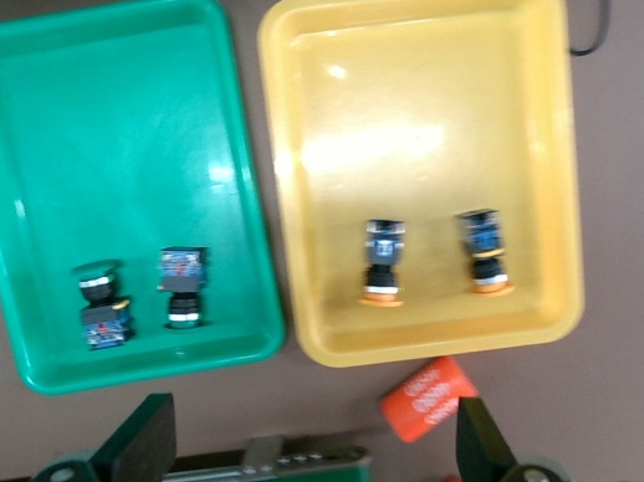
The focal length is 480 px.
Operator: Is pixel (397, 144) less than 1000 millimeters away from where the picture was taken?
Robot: yep
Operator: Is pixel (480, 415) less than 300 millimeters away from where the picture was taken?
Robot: yep
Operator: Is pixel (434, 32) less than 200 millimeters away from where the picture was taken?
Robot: nope
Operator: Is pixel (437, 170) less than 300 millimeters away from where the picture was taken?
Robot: nope
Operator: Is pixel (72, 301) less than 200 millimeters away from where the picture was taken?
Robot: nope
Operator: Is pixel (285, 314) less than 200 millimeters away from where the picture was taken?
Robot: nope
